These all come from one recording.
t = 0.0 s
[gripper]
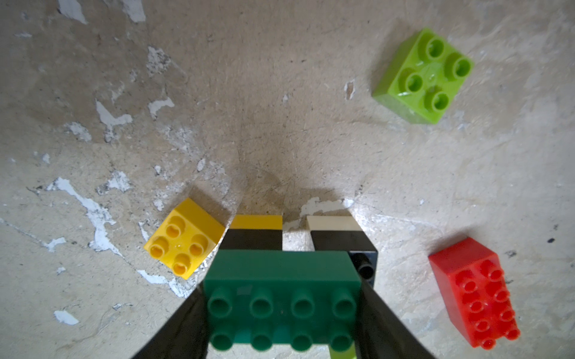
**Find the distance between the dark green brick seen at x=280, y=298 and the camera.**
About 76 mm.

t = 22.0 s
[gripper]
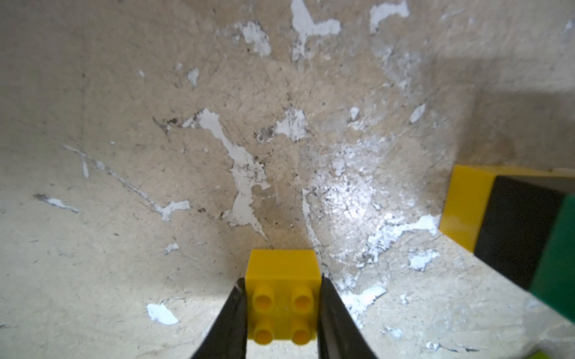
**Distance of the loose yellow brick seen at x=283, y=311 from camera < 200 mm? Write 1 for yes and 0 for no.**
1

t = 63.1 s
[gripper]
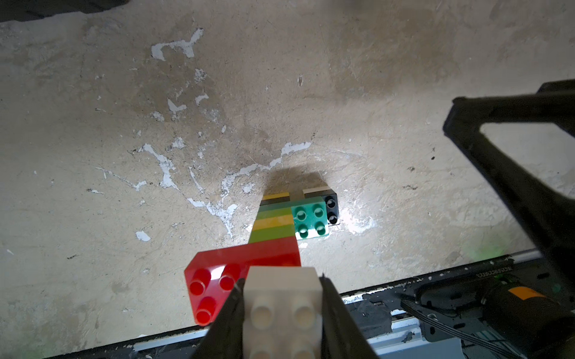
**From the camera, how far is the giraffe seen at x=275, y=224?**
About 152 mm.

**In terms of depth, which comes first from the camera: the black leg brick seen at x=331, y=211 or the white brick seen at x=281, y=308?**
The white brick.

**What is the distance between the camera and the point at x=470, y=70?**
About 227 mm.

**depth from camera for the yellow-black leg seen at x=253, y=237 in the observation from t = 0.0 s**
About 108 mm.

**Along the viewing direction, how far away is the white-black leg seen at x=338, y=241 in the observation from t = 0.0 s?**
About 108 mm.

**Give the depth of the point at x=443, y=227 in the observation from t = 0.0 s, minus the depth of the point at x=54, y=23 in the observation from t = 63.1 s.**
-72 mm.

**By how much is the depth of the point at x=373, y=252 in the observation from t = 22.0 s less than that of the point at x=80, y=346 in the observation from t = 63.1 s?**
164 mm.

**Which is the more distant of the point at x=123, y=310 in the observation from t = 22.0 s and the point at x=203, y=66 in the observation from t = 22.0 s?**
The point at x=123, y=310 in the observation from t = 22.0 s.

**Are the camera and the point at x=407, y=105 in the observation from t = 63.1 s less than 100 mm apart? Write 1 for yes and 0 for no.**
0

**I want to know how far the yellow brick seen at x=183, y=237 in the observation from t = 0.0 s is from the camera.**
About 118 mm.

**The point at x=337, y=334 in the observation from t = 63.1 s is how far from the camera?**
About 64 mm.

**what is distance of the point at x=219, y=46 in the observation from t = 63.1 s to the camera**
About 218 mm.

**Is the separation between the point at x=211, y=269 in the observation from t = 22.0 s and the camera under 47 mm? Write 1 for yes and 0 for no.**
0

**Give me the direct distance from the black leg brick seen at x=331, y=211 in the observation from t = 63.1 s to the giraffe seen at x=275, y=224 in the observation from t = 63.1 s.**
About 76 mm.

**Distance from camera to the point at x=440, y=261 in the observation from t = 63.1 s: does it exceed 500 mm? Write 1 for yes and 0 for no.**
0

